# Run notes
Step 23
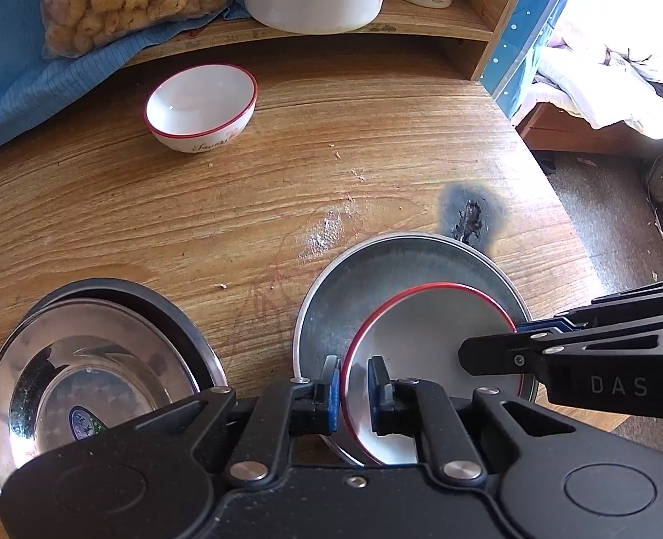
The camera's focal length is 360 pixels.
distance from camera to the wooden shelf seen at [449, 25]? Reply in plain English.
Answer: Seen from the camera, the wooden shelf seen at [449, 25] lies at a depth of 27.0 centimetres.
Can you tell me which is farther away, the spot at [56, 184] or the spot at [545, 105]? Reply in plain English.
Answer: Out of the spot at [56, 184] and the spot at [545, 105], the one further from the camera is the spot at [545, 105].
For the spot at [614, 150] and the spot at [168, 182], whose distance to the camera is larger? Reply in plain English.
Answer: Depth comparison of the spot at [614, 150] and the spot at [168, 182]: the farther is the spot at [614, 150].
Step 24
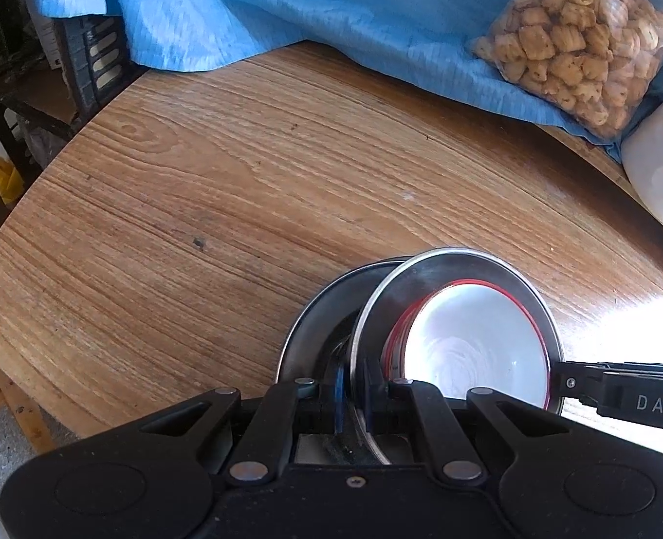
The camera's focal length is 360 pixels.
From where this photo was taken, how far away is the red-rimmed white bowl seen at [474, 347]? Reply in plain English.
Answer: The red-rimmed white bowl seen at [474, 347] appears at a camera distance of 15.7 centimetres.
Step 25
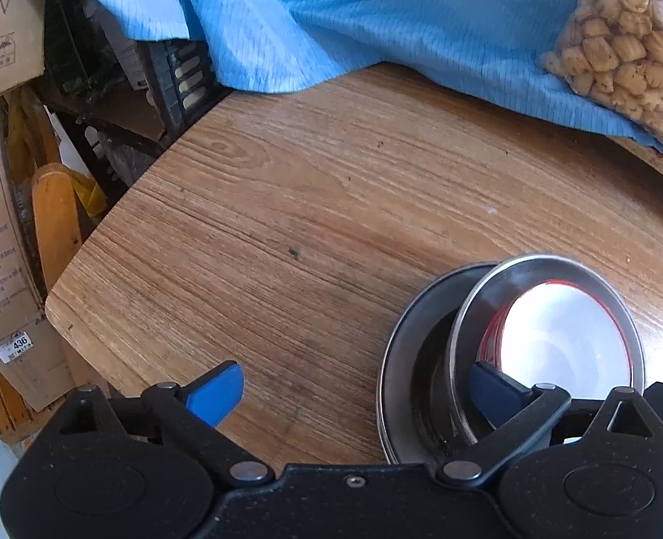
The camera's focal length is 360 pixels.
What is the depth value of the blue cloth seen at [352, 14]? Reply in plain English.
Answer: Judging by eye, the blue cloth seen at [352, 14] is 30.3 centimetres from the camera.
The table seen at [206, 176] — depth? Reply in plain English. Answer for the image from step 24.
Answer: Judging by eye, the table seen at [206, 176] is 24.8 centimetres from the camera.
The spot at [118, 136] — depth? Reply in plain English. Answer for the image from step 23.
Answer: Looking through the camera, the spot at [118, 136] is about 26.4 centimetres away.
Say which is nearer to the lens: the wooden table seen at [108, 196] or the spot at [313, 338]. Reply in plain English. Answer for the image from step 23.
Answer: Between the wooden table seen at [108, 196] and the spot at [313, 338], the one closer to the camera is the spot at [313, 338].
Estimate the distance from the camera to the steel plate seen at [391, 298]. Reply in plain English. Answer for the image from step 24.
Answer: The steel plate seen at [391, 298] has a depth from the camera of 15.8 centimetres.
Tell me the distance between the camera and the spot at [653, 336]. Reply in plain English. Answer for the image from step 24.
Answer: The camera's distance to the spot at [653, 336] comes out to 27.5 centimetres.
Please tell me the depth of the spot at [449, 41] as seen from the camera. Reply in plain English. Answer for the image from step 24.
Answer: The estimated depth of the spot at [449, 41] from the camera is 27.6 centimetres.
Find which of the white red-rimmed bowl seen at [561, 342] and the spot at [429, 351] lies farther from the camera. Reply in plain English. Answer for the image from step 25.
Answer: Ranking the white red-rimmed bowl seen at [561, 342] and the spot at [429, 351] by depth, the farther comes out as the spot at [429, 351].
